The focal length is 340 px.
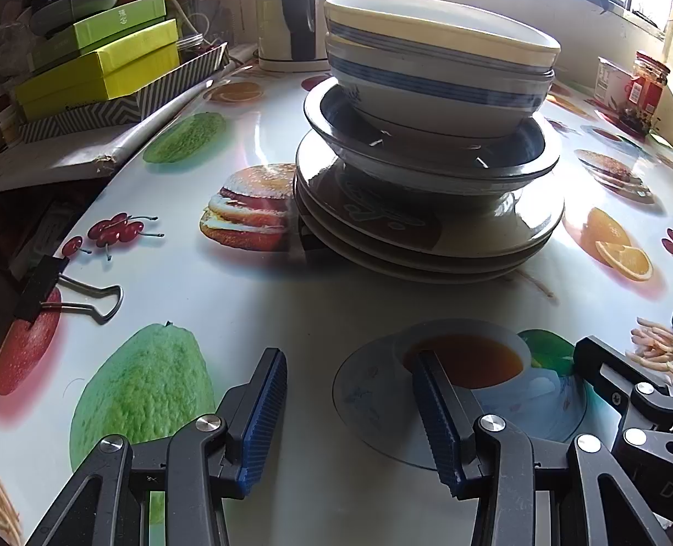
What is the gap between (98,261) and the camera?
16.8cm

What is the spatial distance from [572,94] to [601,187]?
357 millimetres

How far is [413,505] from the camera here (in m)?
0.093

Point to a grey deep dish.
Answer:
[425,162]

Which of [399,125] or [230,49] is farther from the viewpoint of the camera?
[230,49]

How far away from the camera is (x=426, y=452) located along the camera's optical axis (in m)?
0.106

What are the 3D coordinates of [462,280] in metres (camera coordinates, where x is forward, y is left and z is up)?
(0.136, -0.053, -0.003)

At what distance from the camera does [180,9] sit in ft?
1.200

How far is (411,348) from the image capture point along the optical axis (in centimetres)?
13.3

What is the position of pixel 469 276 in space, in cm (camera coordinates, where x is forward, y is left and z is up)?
(13.6, -5.6, -0.2)

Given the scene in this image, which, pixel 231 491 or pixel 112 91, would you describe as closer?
pixel 231 491

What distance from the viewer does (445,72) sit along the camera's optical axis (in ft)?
0.317

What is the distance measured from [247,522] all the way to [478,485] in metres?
0.078

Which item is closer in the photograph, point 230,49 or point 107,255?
point 107,255

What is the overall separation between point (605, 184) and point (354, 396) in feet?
0.916

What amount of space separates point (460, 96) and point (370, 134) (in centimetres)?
5.2

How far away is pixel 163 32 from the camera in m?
0.321

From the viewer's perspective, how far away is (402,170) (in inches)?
4.61

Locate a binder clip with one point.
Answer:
(51, 289)
